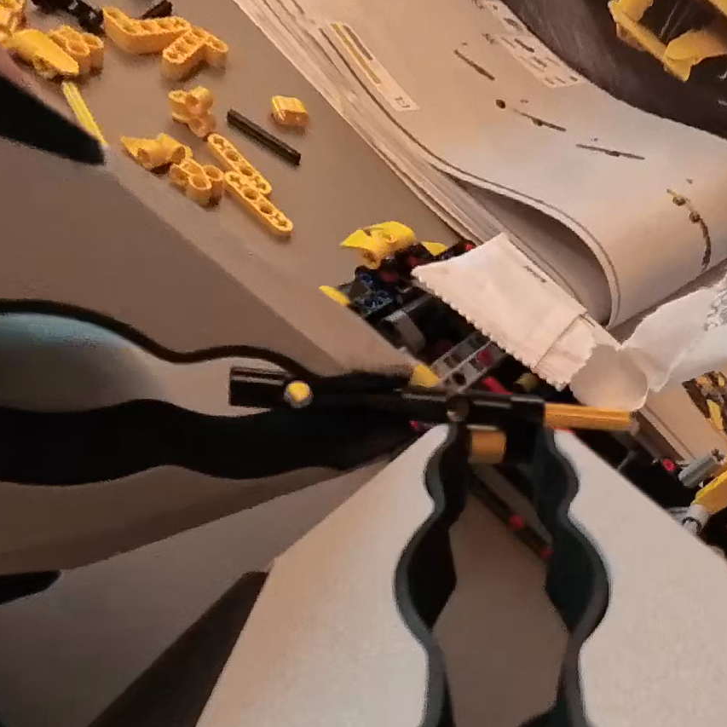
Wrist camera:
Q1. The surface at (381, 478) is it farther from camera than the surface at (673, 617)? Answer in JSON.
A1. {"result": true}

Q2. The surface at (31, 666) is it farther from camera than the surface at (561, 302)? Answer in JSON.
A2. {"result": false}

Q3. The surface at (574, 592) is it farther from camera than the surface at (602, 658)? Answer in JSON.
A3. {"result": true}

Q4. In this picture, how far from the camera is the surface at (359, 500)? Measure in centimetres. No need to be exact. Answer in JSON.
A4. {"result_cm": 11}

